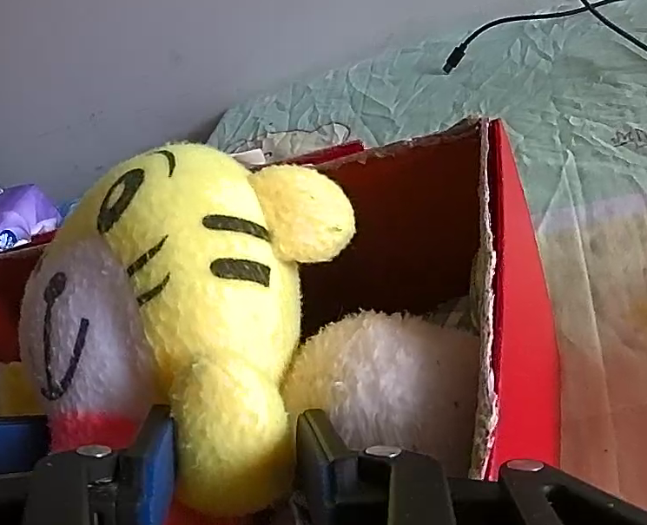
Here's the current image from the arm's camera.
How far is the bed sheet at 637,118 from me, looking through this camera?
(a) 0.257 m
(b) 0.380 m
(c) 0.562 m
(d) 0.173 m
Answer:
b
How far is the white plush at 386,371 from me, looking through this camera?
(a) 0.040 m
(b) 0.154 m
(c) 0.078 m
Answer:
b
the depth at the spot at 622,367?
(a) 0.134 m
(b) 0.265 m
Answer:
b
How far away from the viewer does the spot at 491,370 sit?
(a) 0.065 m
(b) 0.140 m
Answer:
b
